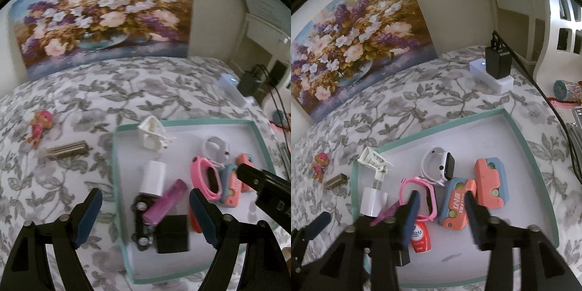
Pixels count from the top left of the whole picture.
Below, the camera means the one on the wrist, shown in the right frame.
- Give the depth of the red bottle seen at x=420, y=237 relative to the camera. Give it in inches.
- 6.1 inches
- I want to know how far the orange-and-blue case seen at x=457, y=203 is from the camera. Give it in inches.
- 6.4 inches
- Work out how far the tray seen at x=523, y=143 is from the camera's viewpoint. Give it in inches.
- 7.0 inches
